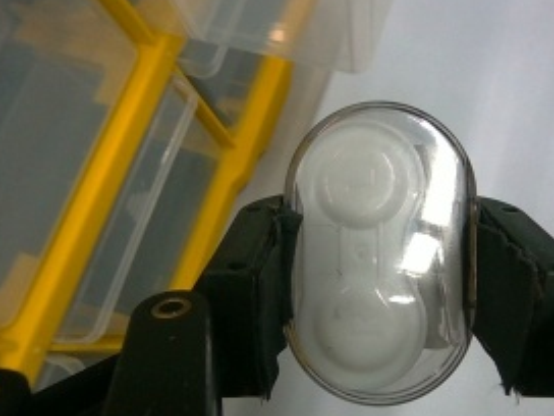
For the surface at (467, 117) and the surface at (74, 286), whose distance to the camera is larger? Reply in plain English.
Probably the surface at (467, 117).
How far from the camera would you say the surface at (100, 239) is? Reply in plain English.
It's 177 mm away.
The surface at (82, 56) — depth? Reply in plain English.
162 mm, roughly.
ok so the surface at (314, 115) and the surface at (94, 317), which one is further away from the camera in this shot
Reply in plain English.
The surface at (314, 115).
